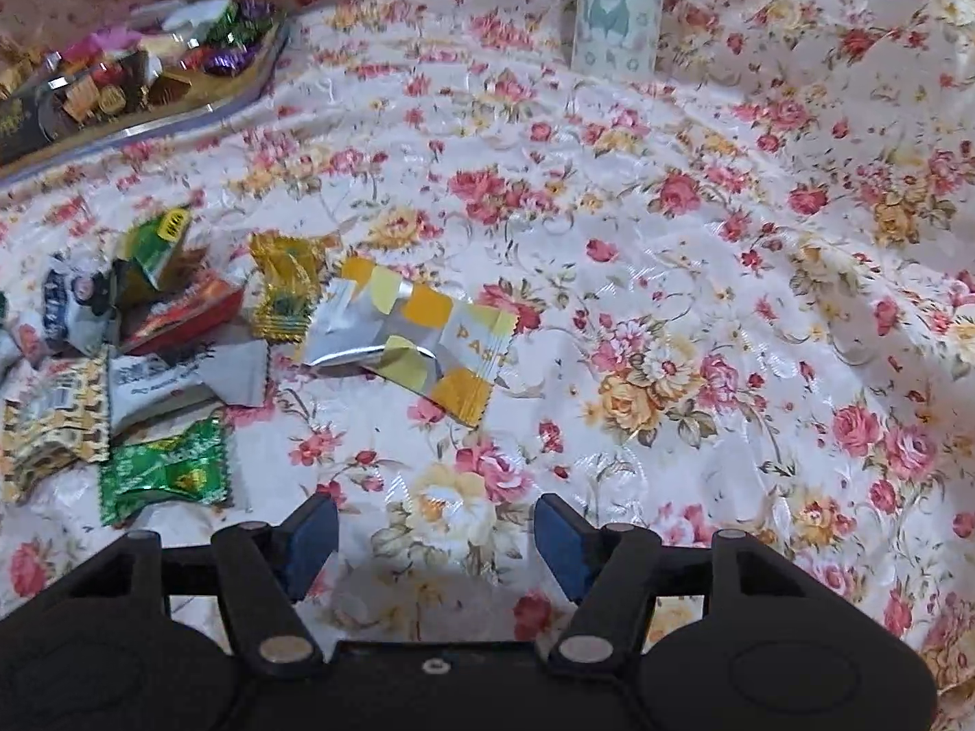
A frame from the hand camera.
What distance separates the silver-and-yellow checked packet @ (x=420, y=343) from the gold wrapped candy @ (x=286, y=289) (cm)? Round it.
about 6 centimeters

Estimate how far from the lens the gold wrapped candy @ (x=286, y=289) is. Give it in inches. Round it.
about 8 inches

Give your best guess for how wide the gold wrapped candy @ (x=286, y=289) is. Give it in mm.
about 25 millimeters

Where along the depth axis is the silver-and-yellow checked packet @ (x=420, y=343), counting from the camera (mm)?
about 187 millimeters

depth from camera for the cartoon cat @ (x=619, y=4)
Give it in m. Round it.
about 0.27 meters

